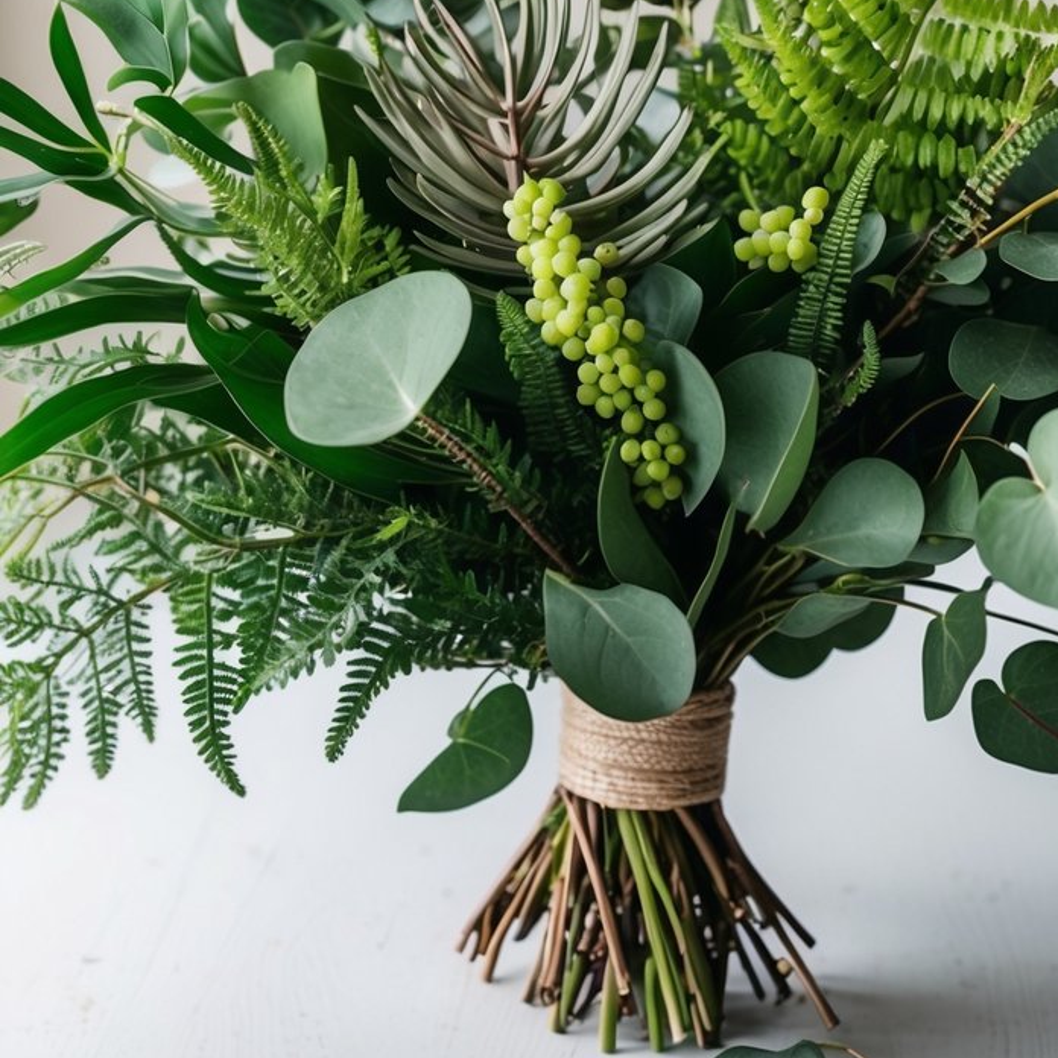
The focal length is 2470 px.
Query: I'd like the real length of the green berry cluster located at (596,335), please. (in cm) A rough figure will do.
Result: 11 centimetres
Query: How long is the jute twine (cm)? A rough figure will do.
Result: 6 centimetres
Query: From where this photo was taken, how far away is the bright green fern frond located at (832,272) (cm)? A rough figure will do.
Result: 77 centimetres
